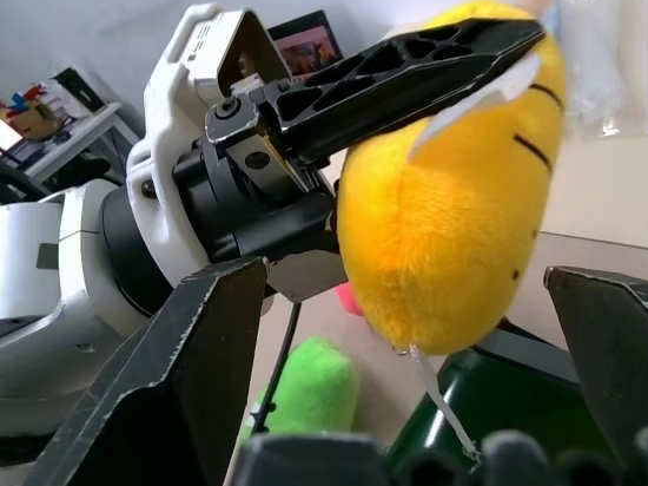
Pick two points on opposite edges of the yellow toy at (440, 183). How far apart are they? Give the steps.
True span ≈ 4.8 cm
Opposite edges: (346, 161), (543, 208)
Span in the image = √((543 - 346)² + (208 - 161)²) = 203 px
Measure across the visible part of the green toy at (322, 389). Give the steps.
True span ≈ 4.9 cm
Opposite edges: (279, 382), (357, 395)
Span in the image = √((357 - 279)² + (395 - 382)²) = 79 px
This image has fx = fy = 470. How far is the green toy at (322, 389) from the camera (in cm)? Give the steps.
Depth = focal length · true span / span in the image = 470 · 4.9 / 79 = 29.2 cm
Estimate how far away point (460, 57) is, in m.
0.105
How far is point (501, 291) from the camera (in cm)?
10.8
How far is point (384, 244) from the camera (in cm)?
10.4
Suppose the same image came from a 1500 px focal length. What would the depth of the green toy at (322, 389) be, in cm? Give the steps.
Depth = focal length · true span / span in the image = 1500 · 4.9 / 79 = 93.0 cm
